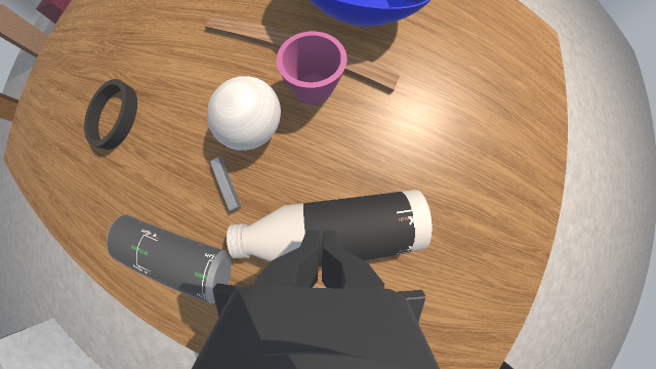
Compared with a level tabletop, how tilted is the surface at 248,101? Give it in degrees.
24
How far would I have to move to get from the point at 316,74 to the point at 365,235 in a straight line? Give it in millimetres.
171
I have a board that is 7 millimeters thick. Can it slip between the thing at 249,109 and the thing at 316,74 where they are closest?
yes
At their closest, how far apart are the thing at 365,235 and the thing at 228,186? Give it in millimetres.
17
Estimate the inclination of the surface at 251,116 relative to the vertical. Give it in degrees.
52
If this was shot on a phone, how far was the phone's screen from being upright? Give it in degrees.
86
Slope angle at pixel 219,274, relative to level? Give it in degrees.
89
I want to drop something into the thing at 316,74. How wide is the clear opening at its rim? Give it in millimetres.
49
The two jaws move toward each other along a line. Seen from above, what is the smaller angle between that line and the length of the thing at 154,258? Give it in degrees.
10
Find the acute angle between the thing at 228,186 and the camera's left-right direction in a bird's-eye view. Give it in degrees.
65
